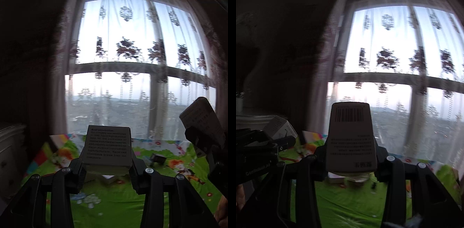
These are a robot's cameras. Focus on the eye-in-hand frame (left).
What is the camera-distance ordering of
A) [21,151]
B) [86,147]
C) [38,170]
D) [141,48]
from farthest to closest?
[141,48]
[21,151]
[38,170]
[86,147]

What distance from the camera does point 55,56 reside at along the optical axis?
1.550 ft

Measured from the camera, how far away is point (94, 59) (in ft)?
2.288

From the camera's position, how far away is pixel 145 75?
688mm

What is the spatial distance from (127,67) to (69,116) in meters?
0.537

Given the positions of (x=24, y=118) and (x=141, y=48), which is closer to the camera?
(x=24, y=118)

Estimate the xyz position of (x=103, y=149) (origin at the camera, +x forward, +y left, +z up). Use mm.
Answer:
(87, 9, -30)

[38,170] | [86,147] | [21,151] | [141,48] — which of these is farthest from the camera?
[141,48]

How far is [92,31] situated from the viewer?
66.2 centimetres

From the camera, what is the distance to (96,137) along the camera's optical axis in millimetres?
95

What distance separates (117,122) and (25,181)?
2.137ft

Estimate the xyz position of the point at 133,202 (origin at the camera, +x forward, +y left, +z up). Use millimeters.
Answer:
(260, -69, -283)

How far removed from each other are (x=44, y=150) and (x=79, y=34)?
33.47 inches

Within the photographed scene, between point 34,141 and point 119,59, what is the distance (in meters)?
0.741

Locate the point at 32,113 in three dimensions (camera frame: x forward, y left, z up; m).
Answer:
(0.472, 0.445, 0.012)

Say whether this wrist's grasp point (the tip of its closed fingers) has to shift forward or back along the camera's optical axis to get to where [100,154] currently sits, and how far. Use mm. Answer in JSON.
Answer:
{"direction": "back", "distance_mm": 43}

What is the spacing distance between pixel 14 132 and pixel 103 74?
0.657m

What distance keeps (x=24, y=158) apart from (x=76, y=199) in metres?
0.436

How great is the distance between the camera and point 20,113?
18.57 inches

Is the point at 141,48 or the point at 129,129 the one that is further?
the point at 141,48

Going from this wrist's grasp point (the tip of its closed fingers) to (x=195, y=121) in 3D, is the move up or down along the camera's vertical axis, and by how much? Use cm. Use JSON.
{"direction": "up", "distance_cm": 3.6}

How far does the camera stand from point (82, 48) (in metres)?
0.688

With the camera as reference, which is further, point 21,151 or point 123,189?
point 21,151

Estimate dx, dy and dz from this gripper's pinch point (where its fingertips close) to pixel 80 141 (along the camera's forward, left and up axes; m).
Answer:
(0.550, 0.215, -0.139)

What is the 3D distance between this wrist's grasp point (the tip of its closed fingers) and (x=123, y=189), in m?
0.310

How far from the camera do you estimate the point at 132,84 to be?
699mm

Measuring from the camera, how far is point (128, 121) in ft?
2.461
